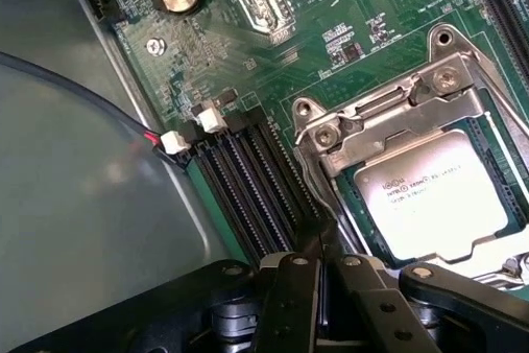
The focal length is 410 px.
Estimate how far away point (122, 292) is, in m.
0.136
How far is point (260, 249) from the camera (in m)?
0.176
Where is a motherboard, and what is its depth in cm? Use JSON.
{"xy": [293, 36], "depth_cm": 15.5}
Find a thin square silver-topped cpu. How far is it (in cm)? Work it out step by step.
Pixel: (430, 197)
Opposite edges: (407, 149), (461, 256)
Apparent size = √((461 - 407)² + (256 - 149)²) = 120 px
Real size ≈ 4.3 cm
Distance from the camera = focal length × real size / apparent size = 410 × 4.3 / 120 = 14.7 cm
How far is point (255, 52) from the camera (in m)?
0.162
